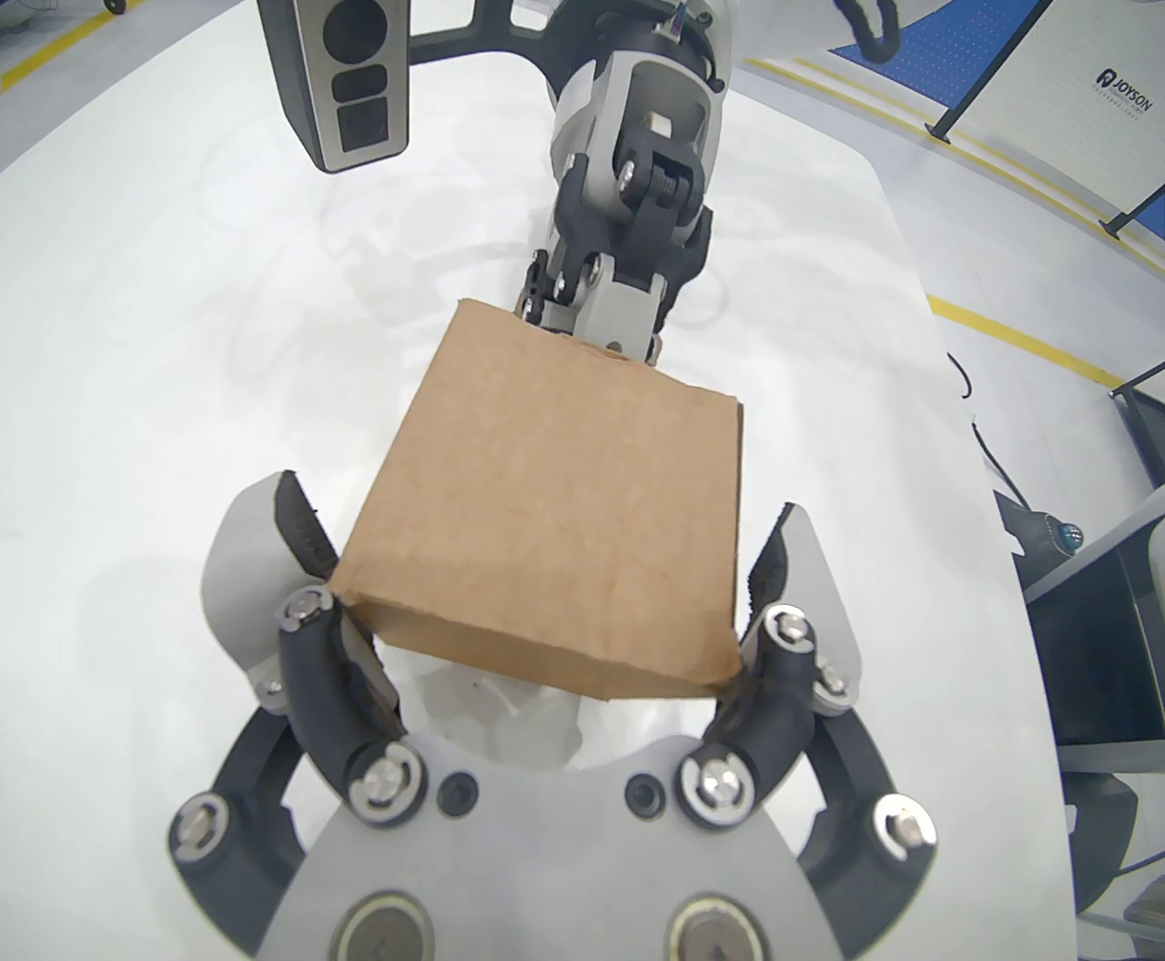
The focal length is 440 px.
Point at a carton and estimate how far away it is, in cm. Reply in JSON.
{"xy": [555, 510], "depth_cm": 9.3}
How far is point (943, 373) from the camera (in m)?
0.30
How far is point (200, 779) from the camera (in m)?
0.12
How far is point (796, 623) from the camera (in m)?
0.08
